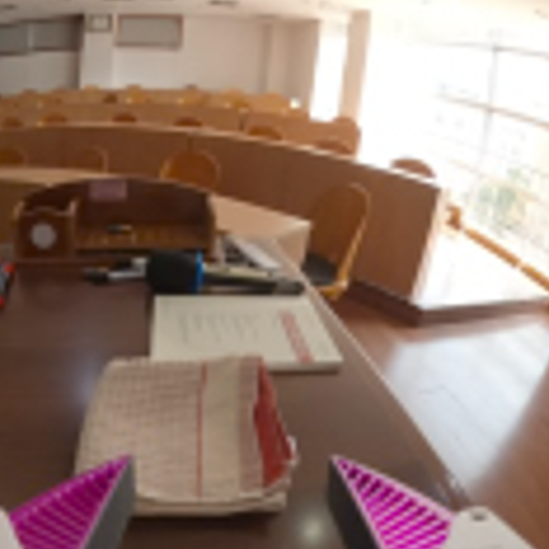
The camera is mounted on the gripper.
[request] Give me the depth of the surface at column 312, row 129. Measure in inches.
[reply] Roughly 155.6 inches
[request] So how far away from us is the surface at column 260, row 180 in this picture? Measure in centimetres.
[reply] Roughly 289.3 centimetres
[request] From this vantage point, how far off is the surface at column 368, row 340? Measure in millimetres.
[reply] Roughly 2467 millimetres
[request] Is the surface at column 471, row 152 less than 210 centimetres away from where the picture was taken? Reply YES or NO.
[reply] NO
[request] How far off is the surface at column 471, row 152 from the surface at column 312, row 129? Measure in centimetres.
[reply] Roughly 200.6 centimetres
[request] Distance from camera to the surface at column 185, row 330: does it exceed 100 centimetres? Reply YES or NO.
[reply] NO
